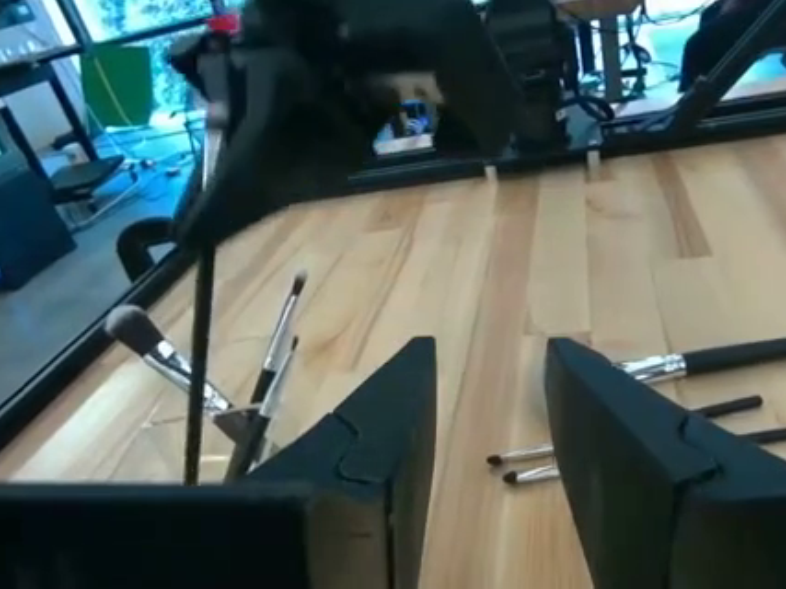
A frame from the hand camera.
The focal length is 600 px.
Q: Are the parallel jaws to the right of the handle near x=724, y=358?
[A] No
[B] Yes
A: A
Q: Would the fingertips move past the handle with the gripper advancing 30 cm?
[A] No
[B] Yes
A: B
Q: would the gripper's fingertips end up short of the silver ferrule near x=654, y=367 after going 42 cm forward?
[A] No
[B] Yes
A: A
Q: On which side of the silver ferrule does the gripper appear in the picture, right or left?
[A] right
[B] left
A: B
